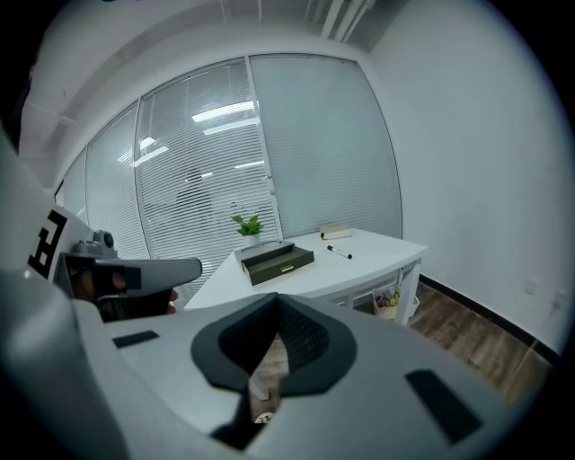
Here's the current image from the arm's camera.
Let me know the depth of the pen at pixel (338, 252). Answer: 50.2 cm
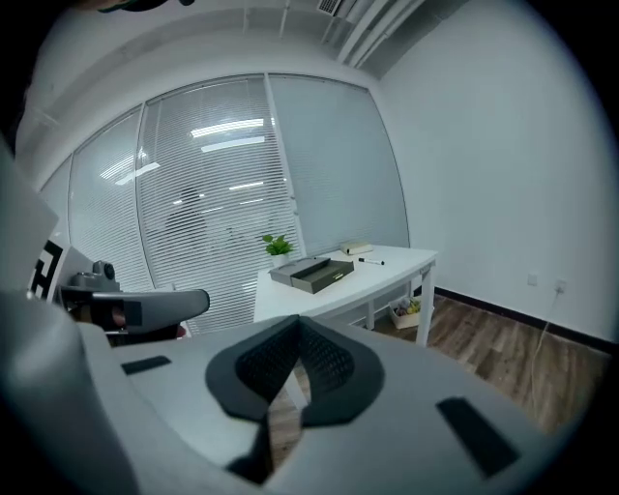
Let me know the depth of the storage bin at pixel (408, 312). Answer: 104.7 cm
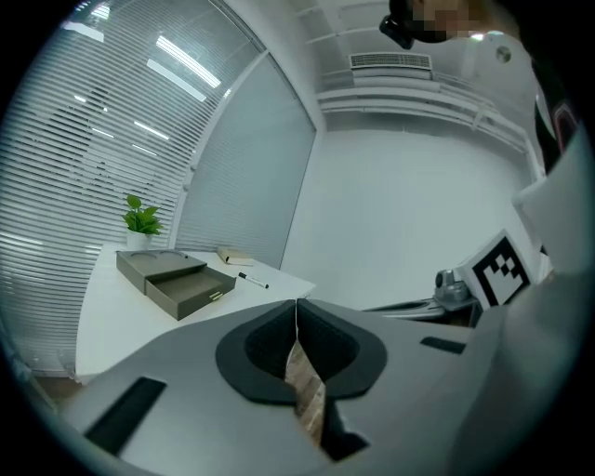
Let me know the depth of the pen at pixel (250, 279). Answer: 54.0 cm
